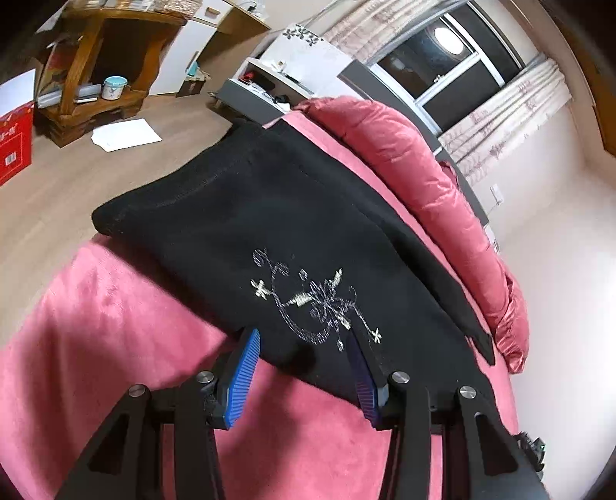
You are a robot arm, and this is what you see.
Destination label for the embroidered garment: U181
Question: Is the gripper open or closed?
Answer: Open

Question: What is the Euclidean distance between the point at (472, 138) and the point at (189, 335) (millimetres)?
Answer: Roughly 2202 mm.

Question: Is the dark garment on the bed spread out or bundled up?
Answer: Spread out

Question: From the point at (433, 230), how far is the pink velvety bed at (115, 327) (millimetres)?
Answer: Roughly 782 mm.

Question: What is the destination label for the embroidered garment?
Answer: The destination label for the embroidered garment is U181.

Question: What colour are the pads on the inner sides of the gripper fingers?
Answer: The pads on the gripper fingers are blue.

